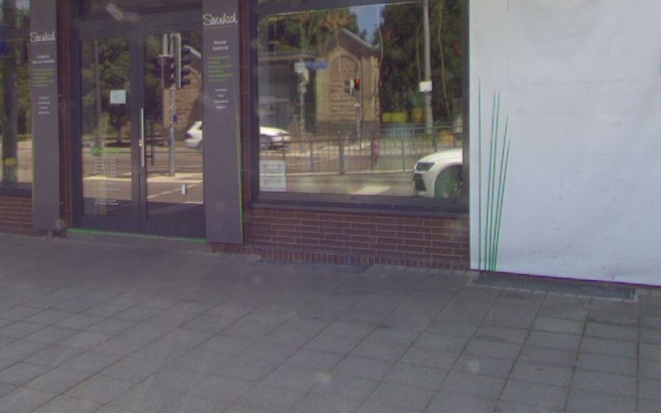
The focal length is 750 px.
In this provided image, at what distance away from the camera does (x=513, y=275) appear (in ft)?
21.5

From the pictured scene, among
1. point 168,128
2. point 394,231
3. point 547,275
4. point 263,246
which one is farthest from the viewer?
point 168,128

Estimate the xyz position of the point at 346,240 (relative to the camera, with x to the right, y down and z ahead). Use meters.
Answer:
(0.11, 0.29, 7.09)

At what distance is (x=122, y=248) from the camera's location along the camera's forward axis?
7639mm

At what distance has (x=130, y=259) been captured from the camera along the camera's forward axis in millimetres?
7247

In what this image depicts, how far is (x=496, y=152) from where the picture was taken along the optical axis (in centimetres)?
651

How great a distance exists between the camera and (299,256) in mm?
7209

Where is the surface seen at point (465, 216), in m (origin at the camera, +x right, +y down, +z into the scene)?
(1.11, 0.07, 6.71)

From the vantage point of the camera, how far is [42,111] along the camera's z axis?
8042 millimetres

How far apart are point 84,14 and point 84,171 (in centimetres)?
177

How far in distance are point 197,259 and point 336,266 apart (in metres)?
1.35

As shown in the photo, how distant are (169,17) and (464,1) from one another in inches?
119

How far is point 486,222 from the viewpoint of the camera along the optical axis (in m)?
6.59

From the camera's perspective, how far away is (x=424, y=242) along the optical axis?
685 cm

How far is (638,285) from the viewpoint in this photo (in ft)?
20.6

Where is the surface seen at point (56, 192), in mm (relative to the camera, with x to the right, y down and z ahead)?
(-3097, -130, 8081)

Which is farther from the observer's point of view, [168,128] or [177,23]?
[168,128]

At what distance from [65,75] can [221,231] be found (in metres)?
2.62

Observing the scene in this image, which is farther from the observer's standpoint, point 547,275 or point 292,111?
point 292,111

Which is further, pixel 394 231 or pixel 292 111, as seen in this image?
pixel 292 111

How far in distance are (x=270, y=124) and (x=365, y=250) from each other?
5.51 ft

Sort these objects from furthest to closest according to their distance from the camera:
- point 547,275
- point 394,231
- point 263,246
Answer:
point 263,246 > point 394,231 > point 547,275

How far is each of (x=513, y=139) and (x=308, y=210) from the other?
1.90 m
